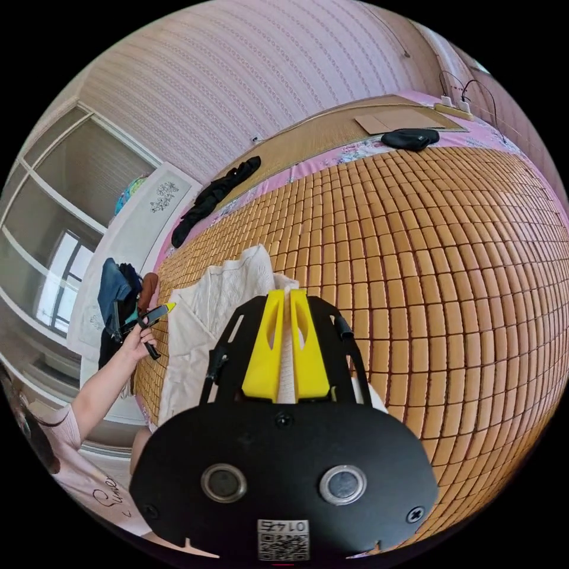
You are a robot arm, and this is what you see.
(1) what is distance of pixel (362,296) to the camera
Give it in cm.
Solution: Approximately 20.1 cm.
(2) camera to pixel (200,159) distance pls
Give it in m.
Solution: It's about 1.139 m away.
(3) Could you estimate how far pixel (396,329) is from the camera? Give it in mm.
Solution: 162 mm or so.
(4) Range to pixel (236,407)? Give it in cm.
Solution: Close to 4.7 cm.
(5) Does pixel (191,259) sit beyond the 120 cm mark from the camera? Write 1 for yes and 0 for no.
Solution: 0
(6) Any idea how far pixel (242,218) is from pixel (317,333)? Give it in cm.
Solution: 49.0 cm or so.
